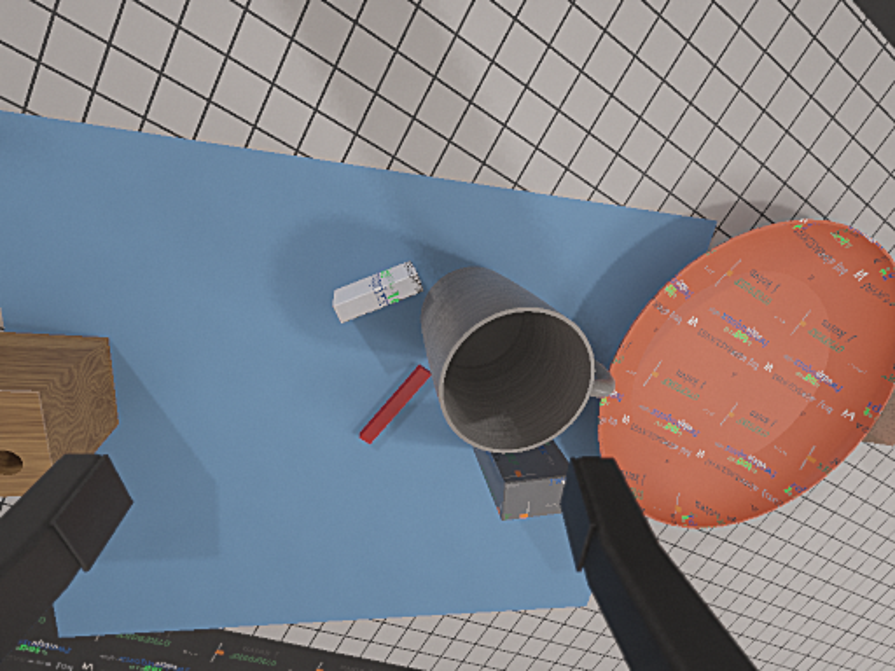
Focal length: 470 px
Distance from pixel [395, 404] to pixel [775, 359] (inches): 11.9
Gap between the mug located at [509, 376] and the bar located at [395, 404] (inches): 0.5
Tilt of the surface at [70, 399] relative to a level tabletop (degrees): 90
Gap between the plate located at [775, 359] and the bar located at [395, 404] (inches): 4.7
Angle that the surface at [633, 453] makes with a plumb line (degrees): 65
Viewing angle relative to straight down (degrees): 24
